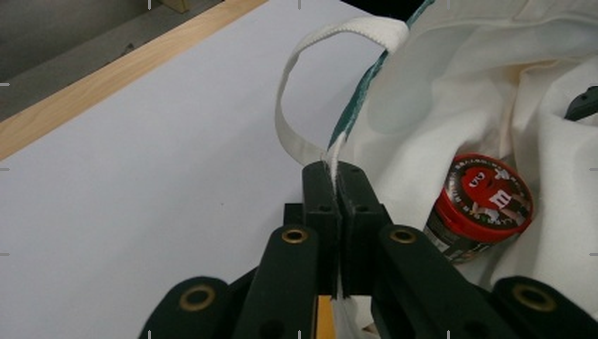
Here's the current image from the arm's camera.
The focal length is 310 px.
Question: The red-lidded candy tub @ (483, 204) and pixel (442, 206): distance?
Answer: approx. 26 mm

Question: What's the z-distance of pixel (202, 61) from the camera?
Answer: approx. 388 mm

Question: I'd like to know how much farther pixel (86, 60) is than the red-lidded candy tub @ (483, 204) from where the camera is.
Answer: approx. 1062 mm

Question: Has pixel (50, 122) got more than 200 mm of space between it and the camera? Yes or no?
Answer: yes

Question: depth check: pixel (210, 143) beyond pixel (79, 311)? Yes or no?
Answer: yes

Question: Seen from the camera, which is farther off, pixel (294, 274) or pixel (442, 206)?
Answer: pixel (442, 206)

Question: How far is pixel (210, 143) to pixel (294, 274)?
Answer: approx. 276 mm

